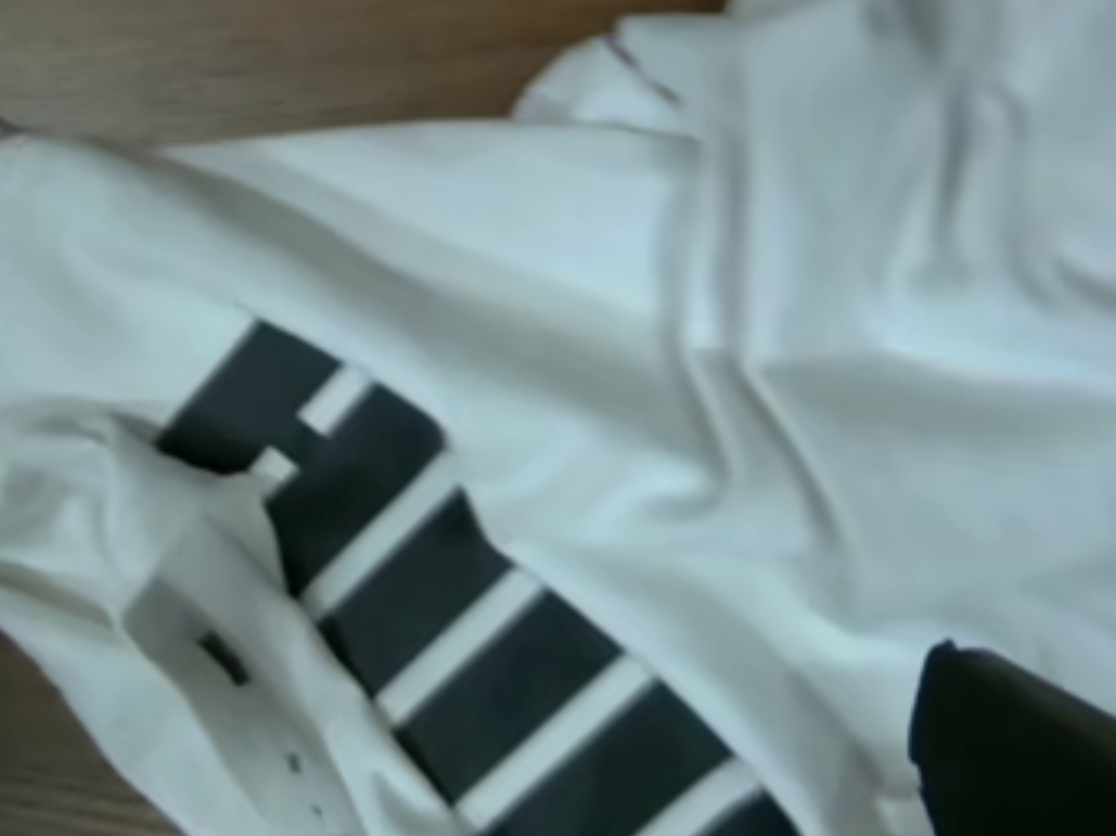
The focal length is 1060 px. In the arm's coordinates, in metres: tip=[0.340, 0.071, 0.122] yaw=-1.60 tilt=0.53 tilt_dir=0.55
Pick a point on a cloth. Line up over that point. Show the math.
Cloth: pixel (479, 457)
Spot straight below the gripper: (625, 478)
Offset right in the picture ≈ -0.031 m
Offset up in the picture ≈ 0.003 m
Picture right, in the arm's axes = (cos(yaw), sin(yaw)) = (cos(-1.60), sin(-1.60)) = (-0.029, -1.000)
Picture up, in the arm's axes = (-sin(yaw), cos(yaw)) = (1.000, -0.029)
Move = offset right × picture right + offset up × picture up = -0.031 × (-0.029, -1.000) + 0.003 × (1.000, -0.029) = (0.004, 0.031) m
Goal = tip + move = (0.340, 0.071) + (0.004, 0.031) = (0.344, 0.102) m
Distance to move = √(0.004² + 0.031²) = 0.031 m
Lined up before moving (within 0.02 m)? 0.031 ≥ 0.02, so no
